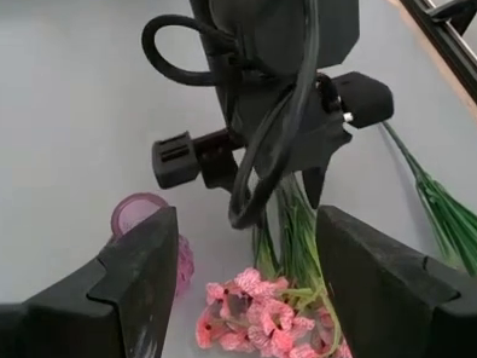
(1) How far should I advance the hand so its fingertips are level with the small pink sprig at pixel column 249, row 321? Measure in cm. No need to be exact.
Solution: 13
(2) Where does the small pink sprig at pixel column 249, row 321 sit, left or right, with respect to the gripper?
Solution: right
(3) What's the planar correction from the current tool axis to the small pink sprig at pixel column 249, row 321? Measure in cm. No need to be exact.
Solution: 2 to the right, 16 down
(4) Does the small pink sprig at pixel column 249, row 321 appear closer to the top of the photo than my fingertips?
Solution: no
